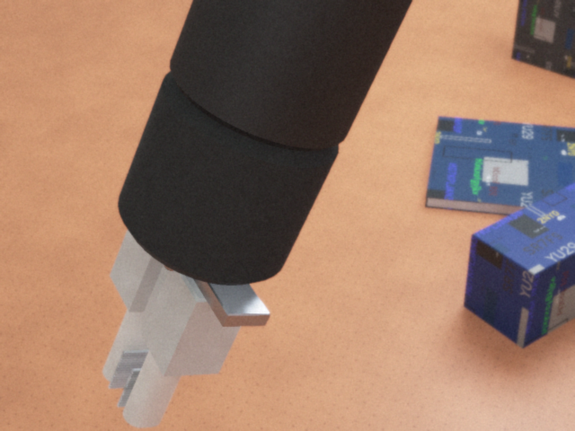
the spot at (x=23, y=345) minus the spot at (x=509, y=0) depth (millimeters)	-534
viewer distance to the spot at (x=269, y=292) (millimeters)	853
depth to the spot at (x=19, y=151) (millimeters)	1041
